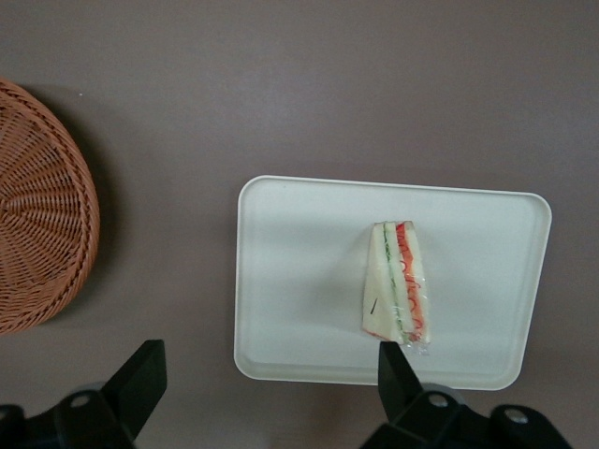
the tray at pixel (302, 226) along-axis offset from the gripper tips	29 centimeters
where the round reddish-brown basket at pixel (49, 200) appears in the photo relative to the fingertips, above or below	Above
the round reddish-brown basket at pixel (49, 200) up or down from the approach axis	Up
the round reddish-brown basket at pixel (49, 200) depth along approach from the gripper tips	27 centimeters
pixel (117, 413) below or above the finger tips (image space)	Below
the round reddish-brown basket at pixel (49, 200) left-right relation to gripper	Left
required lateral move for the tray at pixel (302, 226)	Right
